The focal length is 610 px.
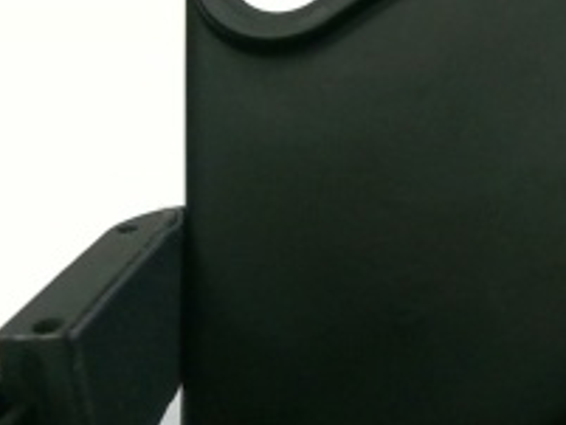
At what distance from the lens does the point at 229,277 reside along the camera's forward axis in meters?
0.091

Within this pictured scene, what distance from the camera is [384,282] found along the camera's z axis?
0.085m

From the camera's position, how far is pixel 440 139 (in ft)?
0.272

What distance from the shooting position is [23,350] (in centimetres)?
6.8

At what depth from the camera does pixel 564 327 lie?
0.261 feet

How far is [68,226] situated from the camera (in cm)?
22.7

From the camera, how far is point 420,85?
0.083 meters

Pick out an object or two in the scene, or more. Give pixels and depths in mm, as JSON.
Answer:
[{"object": "phone case", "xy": [429, 229], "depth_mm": 83}]

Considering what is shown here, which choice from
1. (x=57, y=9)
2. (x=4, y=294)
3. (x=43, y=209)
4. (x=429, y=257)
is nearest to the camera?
(x=429, y=257)

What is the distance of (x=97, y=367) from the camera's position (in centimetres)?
7.2

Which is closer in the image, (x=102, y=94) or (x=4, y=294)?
(x=4, y=294)

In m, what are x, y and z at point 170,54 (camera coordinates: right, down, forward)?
(-0.049, -0.070, 0.281)

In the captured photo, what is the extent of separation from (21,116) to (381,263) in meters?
0.217

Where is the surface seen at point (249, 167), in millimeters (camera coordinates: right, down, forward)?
(-4, -6, 89)

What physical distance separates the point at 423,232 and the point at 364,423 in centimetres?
2.9

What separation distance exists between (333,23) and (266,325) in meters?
0.044

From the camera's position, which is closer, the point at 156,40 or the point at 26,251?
the point at 26,251

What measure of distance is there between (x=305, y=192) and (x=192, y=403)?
0.116 ft
